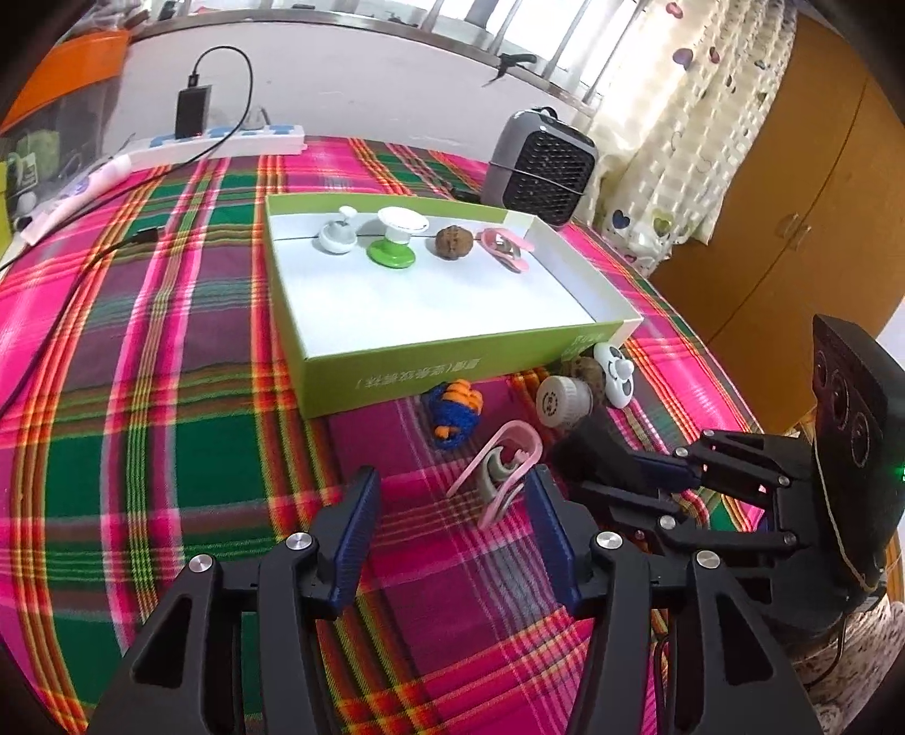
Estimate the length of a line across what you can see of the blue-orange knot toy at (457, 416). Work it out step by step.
True size ≈ 2.7 cm
Edges: (451, 382), (462, 443)
Size in the image = √((462 − 451)² + (443 − 382)²) = 62 px
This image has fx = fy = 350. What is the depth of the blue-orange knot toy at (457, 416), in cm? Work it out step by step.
Distance = focal length × true size / size in the image = 350 × 2.7 / 62 = 15.2 cm
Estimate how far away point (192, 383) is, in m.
0.121
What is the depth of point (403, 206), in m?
0.227
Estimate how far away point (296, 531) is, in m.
0.106
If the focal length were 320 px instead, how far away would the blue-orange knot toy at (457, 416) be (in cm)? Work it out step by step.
Distance = focal length × true size / size in the image = 320 × 2.7 / 62 = 13.9 cm
